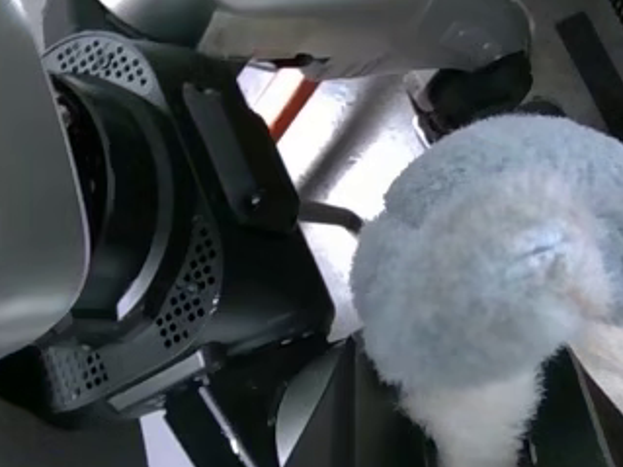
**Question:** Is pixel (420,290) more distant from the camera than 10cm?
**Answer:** nope

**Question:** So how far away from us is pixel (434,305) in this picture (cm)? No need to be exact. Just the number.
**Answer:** 7

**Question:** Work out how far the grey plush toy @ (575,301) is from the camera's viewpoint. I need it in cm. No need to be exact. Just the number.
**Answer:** 7

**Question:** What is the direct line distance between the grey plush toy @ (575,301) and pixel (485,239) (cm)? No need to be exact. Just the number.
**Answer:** 1

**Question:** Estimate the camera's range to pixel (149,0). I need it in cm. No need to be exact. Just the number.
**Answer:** 27

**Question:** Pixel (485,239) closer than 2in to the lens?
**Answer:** nope

